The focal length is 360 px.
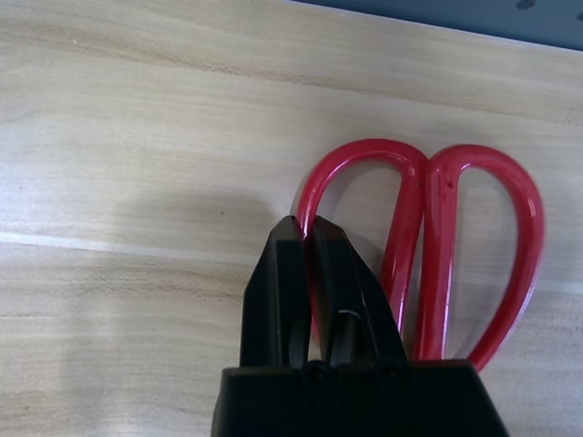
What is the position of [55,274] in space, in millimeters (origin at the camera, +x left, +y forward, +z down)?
(91, 138, 21)

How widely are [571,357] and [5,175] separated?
247mm

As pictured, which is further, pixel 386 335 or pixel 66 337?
pixel 66 337

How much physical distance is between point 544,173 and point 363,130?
0.276ft

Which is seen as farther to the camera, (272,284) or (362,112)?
(362,112)

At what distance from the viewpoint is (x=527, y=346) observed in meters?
0.15

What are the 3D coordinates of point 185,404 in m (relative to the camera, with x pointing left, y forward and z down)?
(0.041, 0.139, 0.071)

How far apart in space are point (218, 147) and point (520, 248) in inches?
4.95

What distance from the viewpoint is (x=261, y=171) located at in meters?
0.15

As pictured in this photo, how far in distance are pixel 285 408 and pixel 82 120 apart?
5.39 inches

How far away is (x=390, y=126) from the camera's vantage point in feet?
0.50

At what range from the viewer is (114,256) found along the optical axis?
0.14 m

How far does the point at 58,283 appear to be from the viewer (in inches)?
5.43

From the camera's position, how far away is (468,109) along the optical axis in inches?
6.14

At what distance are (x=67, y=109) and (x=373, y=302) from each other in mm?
137

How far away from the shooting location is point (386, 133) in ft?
0.50

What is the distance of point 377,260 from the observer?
5.35 inches

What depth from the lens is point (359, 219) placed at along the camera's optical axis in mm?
134

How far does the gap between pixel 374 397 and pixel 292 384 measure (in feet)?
0.05

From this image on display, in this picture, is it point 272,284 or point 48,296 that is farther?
point 48,296

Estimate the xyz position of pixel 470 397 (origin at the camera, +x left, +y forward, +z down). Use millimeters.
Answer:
(-31, 61, 31)
